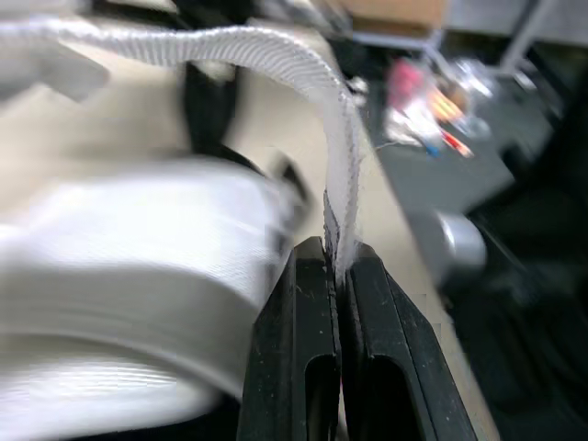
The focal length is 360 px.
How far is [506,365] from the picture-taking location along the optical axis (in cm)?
24.5

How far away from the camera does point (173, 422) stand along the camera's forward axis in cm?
6.8

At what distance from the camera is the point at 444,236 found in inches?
12.72

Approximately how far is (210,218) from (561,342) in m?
0.24

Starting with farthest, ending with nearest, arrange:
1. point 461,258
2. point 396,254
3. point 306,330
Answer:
point 461,258, point 396,254, point 306,330

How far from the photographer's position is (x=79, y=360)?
6.9cm

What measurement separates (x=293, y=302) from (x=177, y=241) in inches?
1.42

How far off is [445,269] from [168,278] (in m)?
0.29

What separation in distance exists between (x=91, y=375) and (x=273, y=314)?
3.7cm

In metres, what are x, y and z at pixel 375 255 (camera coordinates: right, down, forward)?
(0.017, 0.007, 0.076)

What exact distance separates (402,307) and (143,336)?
0.166 feet

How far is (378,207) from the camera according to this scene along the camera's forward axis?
199mm

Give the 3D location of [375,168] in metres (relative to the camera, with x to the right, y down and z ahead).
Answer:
(0.049, -0.031, 0.218)

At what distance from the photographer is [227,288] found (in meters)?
0.08

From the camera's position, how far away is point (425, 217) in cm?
34.1

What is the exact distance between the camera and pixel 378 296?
0.221ft

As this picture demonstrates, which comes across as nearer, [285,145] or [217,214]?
[217,214]

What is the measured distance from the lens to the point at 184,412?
0.07 metres

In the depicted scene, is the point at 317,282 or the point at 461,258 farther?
the point at 461,258

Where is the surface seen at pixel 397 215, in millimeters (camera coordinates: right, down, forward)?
(56, -3, 197)

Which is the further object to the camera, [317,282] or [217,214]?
[217,214]

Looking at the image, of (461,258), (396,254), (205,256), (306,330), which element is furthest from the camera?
(461,258)

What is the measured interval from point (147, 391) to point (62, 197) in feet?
0.20
